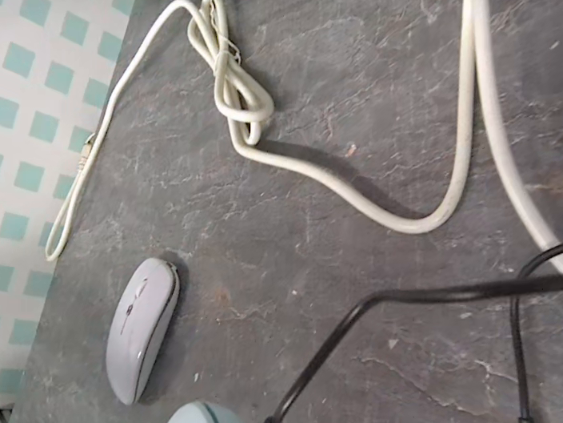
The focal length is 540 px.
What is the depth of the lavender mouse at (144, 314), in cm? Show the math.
Actual size ≈ 11.2 cm
Edges: (113, 392), (166, 259)
Size in the image = sqrt((166 - 113)^2 + (392 - 259)^2) = 143 px
Distance from the camera = focal length * actual size / size in the image = 540 * 11.2 / 143 = 42.3 cm
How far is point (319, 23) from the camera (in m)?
0.385
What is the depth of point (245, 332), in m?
0.367
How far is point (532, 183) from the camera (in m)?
0.251
